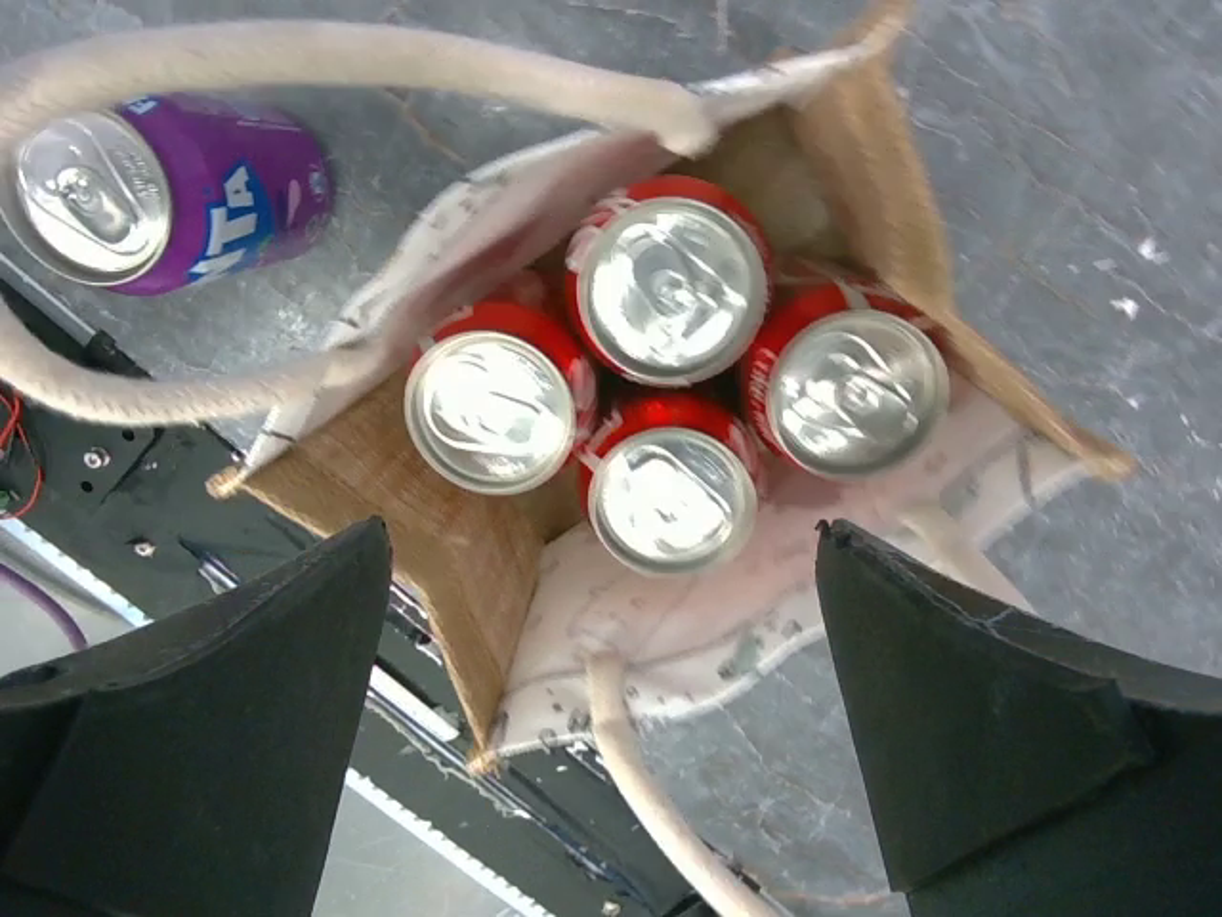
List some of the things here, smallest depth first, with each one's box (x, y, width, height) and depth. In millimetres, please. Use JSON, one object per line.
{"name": "red soda can", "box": [565, 176, 206, 212], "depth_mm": 218}
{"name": "purple soda can", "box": [0, 94, 334, 202], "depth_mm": 219}
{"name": "red soda can", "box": [741, 281, 208, 197], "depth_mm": 227}
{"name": "red soda can", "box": [405, 300, 193, 195], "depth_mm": 234}
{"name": "red soda can", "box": [579, 392, 183, 183], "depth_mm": 243}
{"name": "paper bag", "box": [218, 2, 912, 764], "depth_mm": 294}

